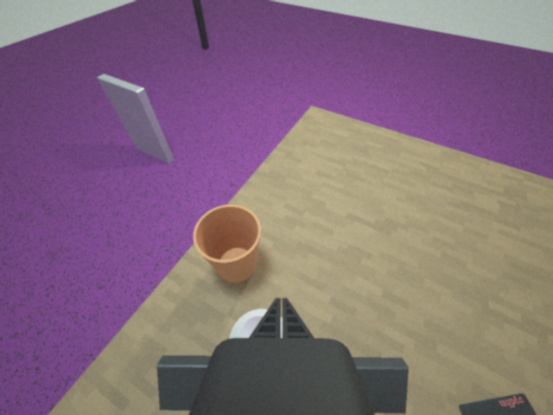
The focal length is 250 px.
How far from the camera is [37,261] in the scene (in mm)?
1410

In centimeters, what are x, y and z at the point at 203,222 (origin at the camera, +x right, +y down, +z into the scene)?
(-9.7, 2.0, 33.9)

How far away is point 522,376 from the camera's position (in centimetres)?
31.7

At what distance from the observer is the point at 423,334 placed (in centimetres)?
34.6

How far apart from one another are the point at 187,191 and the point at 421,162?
1.49 metres

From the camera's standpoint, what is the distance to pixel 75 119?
219.6cm

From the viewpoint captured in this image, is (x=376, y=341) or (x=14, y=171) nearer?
(x=376, y=341)

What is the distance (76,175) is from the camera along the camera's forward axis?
1.80m

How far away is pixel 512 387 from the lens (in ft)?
1.02

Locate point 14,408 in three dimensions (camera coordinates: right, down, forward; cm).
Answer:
(-106.3, 81.4, 102.8)

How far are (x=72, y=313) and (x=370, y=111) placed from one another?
2536mm

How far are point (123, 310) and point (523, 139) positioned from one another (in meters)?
3.08

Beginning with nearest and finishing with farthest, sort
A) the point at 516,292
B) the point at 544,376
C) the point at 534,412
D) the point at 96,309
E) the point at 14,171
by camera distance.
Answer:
the point at 534,412 < the point at 544,376 < the point at 516,292 < the point at 96,309 < the point at 14,171

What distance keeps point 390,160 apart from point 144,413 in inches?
23.05

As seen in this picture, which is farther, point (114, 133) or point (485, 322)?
point (114, 133)

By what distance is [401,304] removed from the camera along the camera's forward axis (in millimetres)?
369

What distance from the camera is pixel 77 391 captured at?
12.04 inches

